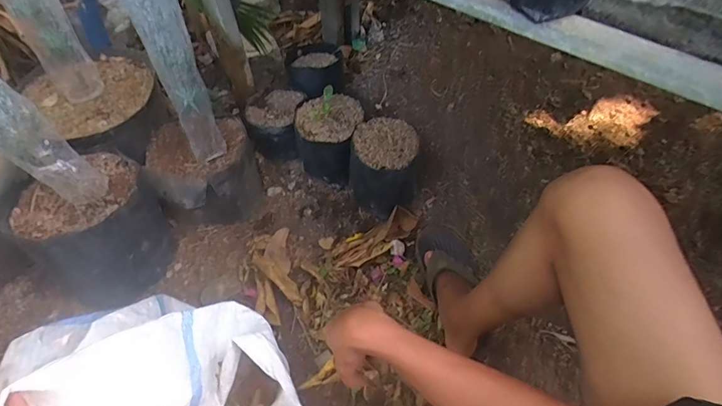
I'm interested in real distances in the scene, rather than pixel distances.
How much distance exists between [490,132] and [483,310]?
58.3 centimetres

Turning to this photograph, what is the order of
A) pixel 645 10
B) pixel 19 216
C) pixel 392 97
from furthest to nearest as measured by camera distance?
pixel 392 97 > pixel 19 216 > pixel 645 10

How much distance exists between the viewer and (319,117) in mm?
880

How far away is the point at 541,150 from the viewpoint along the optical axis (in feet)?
3.29

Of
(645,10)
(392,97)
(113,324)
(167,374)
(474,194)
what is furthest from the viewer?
(392,97)

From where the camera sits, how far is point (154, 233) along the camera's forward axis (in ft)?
2.58

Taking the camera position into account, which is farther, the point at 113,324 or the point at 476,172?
the point at 476,172

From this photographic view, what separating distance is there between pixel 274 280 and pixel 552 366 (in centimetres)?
53.0

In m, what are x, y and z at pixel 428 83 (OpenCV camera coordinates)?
(0.191, -0.338, 1.152)

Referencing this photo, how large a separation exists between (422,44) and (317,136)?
592mm

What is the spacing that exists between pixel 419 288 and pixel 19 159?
0.68m

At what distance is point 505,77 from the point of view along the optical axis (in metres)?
1.22

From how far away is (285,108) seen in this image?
97.0cm

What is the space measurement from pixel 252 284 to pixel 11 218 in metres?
0.42

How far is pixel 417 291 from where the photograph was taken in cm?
79.5

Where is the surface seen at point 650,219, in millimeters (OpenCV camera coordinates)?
(252, 14, 354)

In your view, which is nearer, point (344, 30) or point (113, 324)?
point (113, 324)

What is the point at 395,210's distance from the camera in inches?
33.89

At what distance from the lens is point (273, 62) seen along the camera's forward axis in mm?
1160

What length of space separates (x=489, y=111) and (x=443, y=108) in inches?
4.72

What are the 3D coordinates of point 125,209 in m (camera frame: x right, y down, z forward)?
(-0.404, 0.011, 0.697)

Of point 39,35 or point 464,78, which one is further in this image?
point 464,78

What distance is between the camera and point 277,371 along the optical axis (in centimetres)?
53.3
